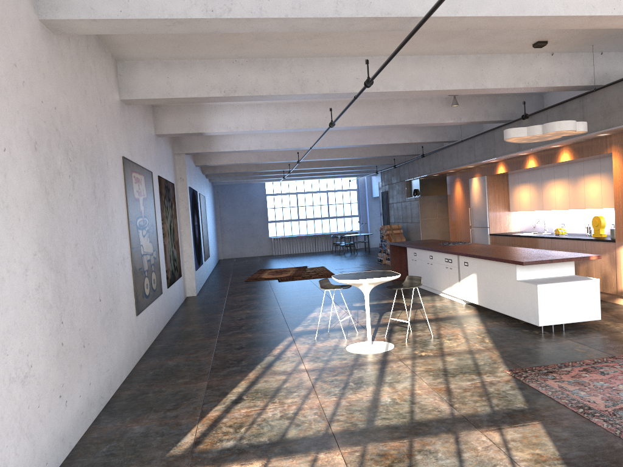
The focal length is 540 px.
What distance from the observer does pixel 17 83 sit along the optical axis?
12.5 feet

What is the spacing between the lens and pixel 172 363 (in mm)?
6861

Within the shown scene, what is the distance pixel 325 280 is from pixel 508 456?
4469 millimetres

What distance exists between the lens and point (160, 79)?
724 cm

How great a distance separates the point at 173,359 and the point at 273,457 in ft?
11.5

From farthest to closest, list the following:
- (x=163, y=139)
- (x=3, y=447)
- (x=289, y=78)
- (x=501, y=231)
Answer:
(x=501, y=231) → (x=163, y=139) → (x=289, y=78) → (x=3, y=447)

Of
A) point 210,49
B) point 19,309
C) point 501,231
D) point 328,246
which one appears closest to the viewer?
point 19,309

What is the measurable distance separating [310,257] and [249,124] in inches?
519

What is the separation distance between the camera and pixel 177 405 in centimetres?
523

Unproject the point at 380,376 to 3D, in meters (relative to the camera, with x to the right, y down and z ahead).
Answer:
(0.49, 1.40, 5.72)

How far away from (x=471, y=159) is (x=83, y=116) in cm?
915

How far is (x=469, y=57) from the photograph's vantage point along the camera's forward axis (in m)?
7.95

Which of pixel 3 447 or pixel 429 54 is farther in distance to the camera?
pixel 429 54

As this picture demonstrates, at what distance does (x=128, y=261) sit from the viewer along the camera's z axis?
22.7 feet

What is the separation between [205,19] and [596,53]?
21.0 ft

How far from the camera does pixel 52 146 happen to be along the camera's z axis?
4425mm

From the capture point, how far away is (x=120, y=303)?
6.32 metres

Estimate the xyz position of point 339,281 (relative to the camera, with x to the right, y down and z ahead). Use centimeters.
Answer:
(7, 45, 662)

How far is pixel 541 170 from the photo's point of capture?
454 inches

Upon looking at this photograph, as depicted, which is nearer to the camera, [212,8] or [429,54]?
[212,8]

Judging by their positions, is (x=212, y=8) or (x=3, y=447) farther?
(x=212, y=8)

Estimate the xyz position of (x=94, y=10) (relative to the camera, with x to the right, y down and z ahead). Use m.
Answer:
(-1.95, -1.91, 4.39)

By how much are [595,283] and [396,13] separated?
14.9ft
